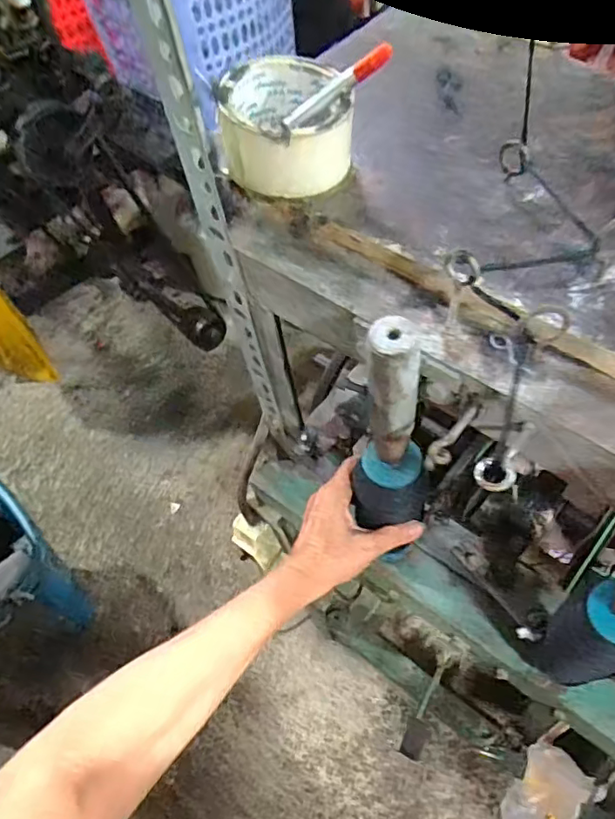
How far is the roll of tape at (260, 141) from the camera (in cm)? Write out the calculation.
Edges: (285, 56), (285, 199)
True size ≈ 10.1 cm
Size in pixels = 199 - 56 = 143 px
Focal length ≈ 570 px
Depth = focal length * true size / size in pixels = 570 * 10.1 / 143 = 40.3 cm
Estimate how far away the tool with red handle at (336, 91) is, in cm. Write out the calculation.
Edges: (281, 127), (392, 47)
True size ≈ 9.3 cm
Size in pixels = sqrt((392 - 281)^2 + (127 - 47)^2) = 137 px
Depth = focal length * true size / size in pixels = 570 * 9.3 / 137 = 38.7 cm
